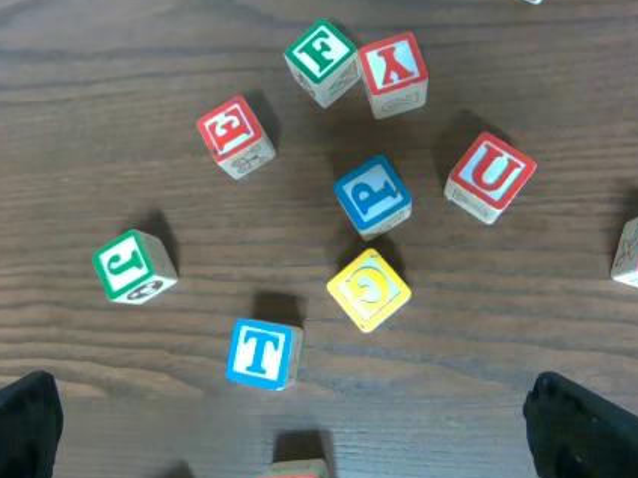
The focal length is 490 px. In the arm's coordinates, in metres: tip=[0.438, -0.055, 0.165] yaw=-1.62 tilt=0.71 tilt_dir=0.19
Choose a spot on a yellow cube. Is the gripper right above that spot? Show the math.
Yellow cube: pixel (370, 290)
Where the gripper would land: (349, 366)
Gap right in the picture ≈ 0.013 m
Gap up in the picture ≈ 0.037 m
Picture right, in the arm's axes = (cos(yaw), sin(yaw)) = (cos(-1.62), sin(-1.62)) = (-0.049, -0.999)
Picture up, in the arm's axes = (-sin(yaw), cos(yaw)) = (0.999, -0.049)
Move = gap right × picture right + gap up × picture up = 0.013 × (-0.049, -0.999) + 0.037 × (0.999, -0.049) = (0.036, -0.015) m
Goal = tip + move = (0.438, -0.055) + (0.036, -0.015) = (0.474, -0.070) m
Distance to move = √(0.036² + (-0.015)²) = 0.039 m
Lined up (within 0.02 m)? 0.039 ≥ 0.02, so no
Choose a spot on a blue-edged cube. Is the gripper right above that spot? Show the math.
Blue-edged cube: pixel (373, 195)
Where the gripper would land: (349, 366)
Gap right in the picture ≈ 0.016 m
Gap up in the picture ≈ 0.083 m
Picture right, in the arm's axes = (cos(yaw), sin(yaw)) = (cos(-1.62), sin(-1.62)) = (-0.049, -0.999)
Picture up, in the arm's axes = (-sin(yaw), cos(yaw)) = (0.999, -0.049)
Move = gap right × picture right + gap up × picture up = 0.016 × (-0.049, -0.999) + 0.083 × (0.999, -0.049) = (0.082, -0.020) m
Goal = tip + move = (0.438, -0.055) + (0.082, -0.020) = (0.520, -0.075) m
Distance to move = √(0.082² + (-0.020)²) = 0.084 m
Lined up (within 0.02 m)? 0.084 ≥ 0.02, so no
